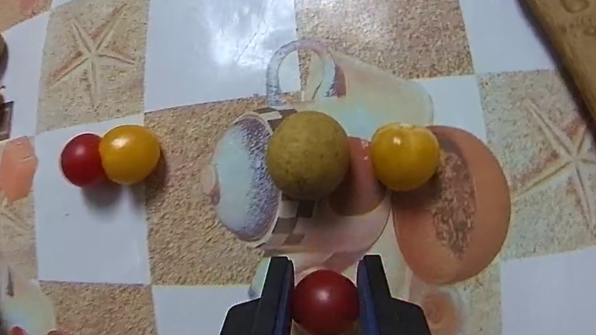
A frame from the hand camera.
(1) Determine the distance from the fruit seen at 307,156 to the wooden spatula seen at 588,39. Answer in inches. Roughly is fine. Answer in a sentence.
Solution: The fruit seen at 307,156 and the wooden spatula seen at 588,39 sit about 4 in from each other.
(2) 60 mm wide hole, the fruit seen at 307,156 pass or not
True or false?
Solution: True
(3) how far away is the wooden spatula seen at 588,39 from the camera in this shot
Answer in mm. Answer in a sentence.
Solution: The wooden spatula seen at 588,39 appears at a camera distance of 124 mm.
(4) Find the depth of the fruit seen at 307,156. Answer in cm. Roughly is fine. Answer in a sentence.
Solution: The estimated depth of the fruit seen at 307,156 from the camera is 12 cm.
